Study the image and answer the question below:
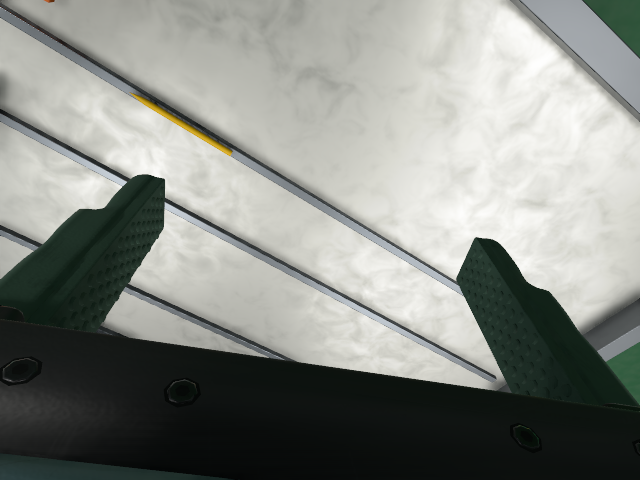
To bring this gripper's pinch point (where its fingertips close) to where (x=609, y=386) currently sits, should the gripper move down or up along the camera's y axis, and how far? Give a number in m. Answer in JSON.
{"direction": "down", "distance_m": 0.036}

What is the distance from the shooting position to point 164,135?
0.688m

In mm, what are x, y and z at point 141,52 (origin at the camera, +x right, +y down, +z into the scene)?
(-262, -276, 616)

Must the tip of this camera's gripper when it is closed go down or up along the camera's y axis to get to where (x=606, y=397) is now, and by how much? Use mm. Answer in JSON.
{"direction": "down", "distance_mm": 37}

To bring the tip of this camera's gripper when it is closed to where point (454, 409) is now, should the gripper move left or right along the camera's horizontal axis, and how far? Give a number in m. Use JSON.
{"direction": "right", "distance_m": 0.020}

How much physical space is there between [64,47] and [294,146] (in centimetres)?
36.0

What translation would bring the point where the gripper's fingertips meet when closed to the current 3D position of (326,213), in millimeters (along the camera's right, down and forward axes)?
(11, -45, 598)

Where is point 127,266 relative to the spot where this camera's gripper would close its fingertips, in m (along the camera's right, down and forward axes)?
(-0.054, 0.010, -0.035)

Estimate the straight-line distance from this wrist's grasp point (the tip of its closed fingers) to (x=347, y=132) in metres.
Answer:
0.552

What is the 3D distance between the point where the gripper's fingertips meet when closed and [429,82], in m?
0.554

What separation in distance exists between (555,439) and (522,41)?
0.662 m

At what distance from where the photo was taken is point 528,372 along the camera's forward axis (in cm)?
11.1

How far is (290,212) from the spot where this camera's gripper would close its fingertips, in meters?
0.617

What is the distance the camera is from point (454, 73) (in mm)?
619

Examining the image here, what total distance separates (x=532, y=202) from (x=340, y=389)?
775 mm

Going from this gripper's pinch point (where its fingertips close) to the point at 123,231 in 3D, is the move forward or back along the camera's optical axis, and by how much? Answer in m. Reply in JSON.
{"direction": "back", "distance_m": 0.042}

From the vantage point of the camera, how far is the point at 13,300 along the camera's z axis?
80mm

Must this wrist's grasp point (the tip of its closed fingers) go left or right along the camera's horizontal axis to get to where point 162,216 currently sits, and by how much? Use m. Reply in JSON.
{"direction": "left", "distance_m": 0.054}

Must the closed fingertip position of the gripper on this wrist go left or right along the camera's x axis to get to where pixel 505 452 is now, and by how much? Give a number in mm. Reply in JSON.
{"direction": "right", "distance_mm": 26}

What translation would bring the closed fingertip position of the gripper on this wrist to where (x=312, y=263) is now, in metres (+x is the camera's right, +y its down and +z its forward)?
(-0.015, 0.049, 0.679)
